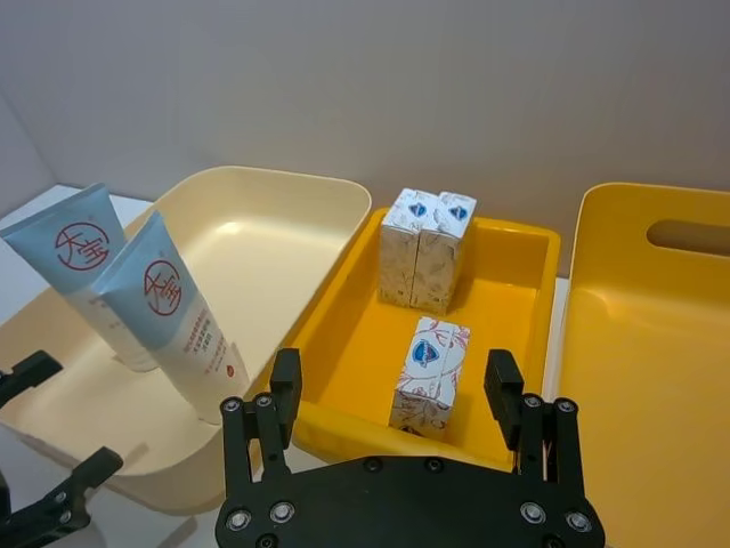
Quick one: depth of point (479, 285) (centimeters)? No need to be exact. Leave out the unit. 46
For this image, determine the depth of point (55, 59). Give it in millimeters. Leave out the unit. 546
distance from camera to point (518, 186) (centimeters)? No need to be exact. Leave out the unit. 42
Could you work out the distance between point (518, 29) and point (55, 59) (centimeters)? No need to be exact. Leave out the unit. 55
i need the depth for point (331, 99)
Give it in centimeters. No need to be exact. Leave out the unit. 44
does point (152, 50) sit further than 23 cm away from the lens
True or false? True
